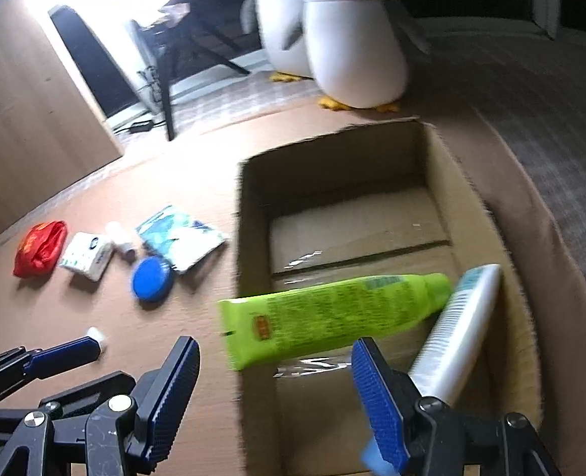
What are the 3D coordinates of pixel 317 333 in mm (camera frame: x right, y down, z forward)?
(15, 57, 178)

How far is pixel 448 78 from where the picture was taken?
37.1cm

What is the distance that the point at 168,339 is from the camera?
0.268 meters

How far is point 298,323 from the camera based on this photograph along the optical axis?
181 mm

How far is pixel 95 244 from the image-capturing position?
33.1 centimetres

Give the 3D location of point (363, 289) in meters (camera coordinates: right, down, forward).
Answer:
(0.046, 0.033, 0.197)

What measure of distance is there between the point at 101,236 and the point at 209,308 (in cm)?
19.1

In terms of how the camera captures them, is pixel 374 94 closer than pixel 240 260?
No

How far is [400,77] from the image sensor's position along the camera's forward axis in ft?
1.031

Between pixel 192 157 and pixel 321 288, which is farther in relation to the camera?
pixel 192 157

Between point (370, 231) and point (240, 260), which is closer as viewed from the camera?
point (240, 260)

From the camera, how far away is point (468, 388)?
0.571ft

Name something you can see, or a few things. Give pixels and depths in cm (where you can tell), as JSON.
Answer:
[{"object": "wooden cabinet", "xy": [15, 124]}, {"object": "blue cap", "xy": [383, 464]}, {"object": "cardboard box", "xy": [254, 215], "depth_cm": 26.2}, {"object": "green tube", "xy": [333, 316], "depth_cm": 18.5}]

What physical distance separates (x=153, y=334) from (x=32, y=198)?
1.755 ft

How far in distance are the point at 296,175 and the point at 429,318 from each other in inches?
6.67

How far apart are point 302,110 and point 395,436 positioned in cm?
40.4

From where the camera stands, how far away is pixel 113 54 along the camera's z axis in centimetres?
42.2

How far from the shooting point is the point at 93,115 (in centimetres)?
43.0
